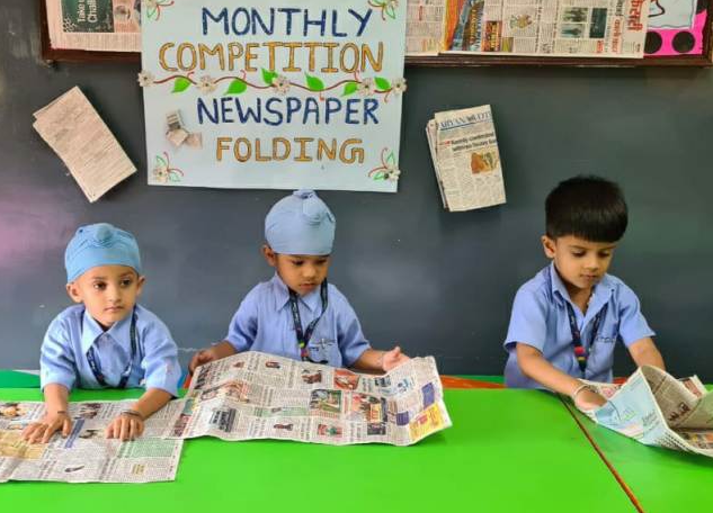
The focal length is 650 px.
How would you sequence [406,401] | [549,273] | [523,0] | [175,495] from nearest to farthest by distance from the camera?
[175,495] < [406,401] < [549,273] < [523,0]

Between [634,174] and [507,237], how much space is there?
52 cm

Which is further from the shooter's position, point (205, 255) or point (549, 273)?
point (205, 255)

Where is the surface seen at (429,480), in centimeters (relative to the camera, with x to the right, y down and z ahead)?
(13, 39, 112)

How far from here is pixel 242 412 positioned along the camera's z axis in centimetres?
132

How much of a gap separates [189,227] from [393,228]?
0.78 meters

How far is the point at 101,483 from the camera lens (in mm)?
1077

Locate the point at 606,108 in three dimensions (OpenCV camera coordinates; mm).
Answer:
(912, -540, 2363)

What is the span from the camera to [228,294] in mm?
2532

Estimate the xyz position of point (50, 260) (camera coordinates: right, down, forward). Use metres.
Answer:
(-1.18, 0.02, 2.49)

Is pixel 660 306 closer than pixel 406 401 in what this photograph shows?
No

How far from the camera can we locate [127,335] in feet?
4.95

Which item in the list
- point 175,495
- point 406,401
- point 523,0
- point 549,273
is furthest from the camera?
point 523,0

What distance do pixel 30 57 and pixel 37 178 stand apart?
433mm

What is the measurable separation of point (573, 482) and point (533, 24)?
1.66 m

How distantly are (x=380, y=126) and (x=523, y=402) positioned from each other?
124cm

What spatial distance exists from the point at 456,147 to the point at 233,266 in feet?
3.14

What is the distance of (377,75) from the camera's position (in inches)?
90.6

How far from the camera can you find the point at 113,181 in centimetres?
240

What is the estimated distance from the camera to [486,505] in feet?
3.47

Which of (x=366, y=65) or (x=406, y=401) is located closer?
(x=406, y=401)

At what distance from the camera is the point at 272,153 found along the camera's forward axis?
2384 mm

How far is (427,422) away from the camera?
1.27 metres
